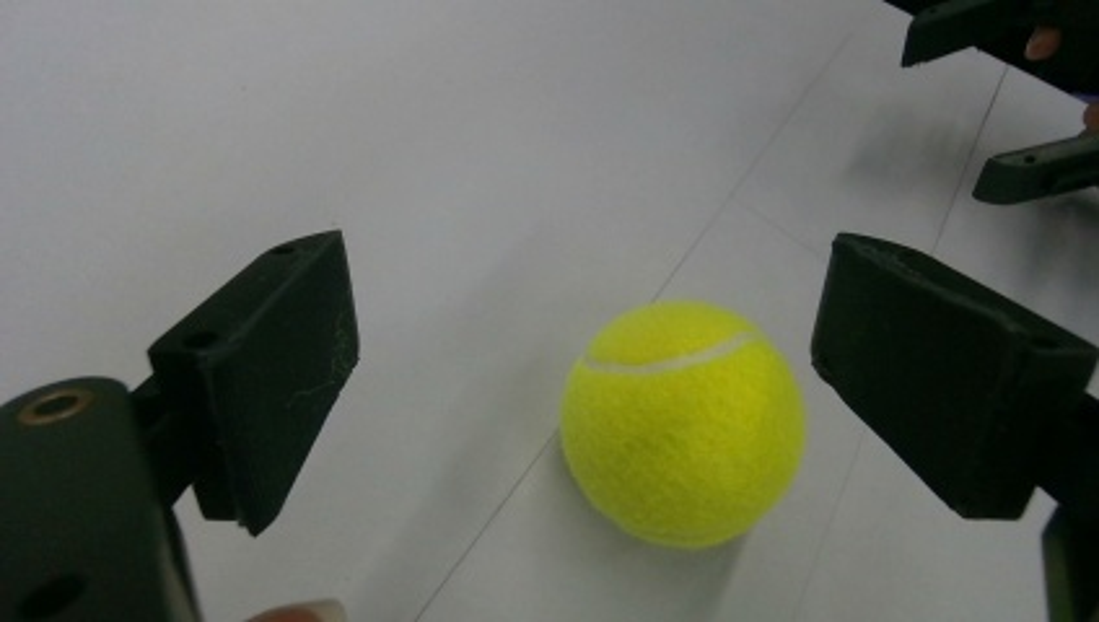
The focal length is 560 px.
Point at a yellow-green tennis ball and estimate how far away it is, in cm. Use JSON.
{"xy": [680, 405], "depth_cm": 13.1}
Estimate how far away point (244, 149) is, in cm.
21.8
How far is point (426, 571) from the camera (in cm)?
15.8
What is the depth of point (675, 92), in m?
0.289
